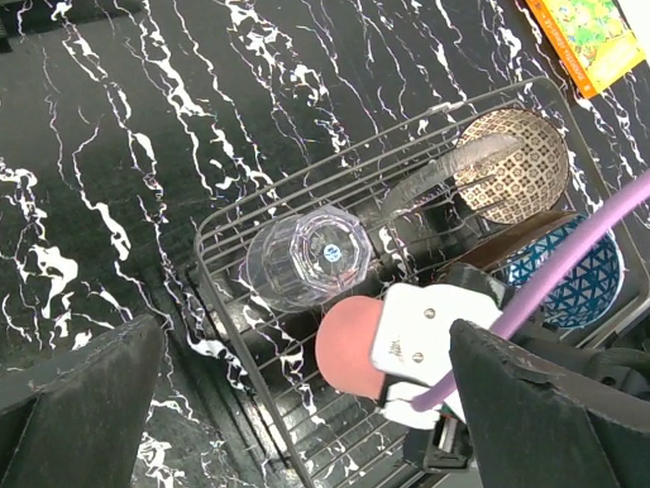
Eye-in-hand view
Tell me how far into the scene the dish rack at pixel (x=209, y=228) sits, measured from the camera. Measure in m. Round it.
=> The dish rack at pixel (x=209, y=228) sits about 0.45 m away.
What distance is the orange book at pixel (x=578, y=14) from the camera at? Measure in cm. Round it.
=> Around 69 cm.
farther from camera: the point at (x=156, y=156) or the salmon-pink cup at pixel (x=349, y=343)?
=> My answer is the point at (x=156, y=156).
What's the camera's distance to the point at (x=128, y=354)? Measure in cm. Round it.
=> The depth is 12 cm.
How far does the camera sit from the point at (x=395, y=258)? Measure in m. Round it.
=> Close to 0.52 m.
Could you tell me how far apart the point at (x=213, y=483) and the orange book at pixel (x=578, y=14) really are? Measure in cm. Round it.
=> Around 74 cm.
